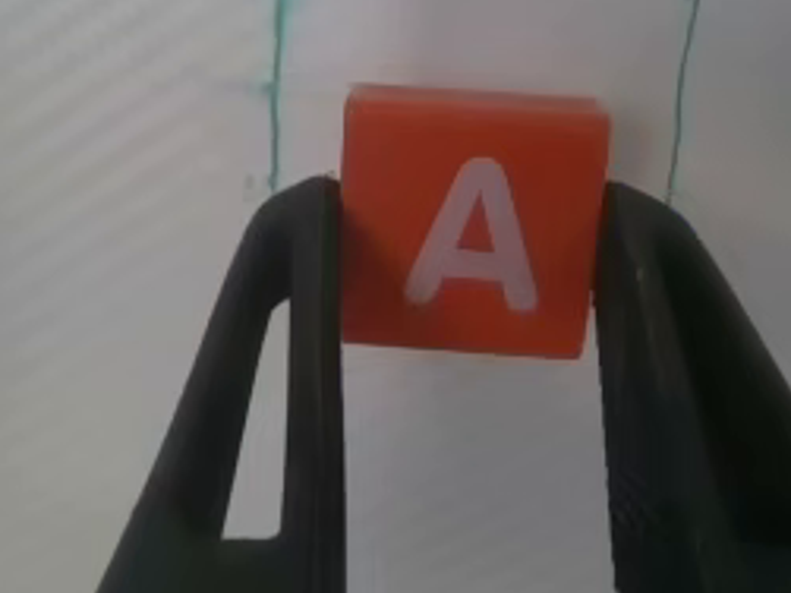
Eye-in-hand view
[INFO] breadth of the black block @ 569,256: Not in this picture
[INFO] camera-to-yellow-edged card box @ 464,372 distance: No yellow-edged card box in view
[INFO] the block @ 477,225 width: 2.8 centimeters
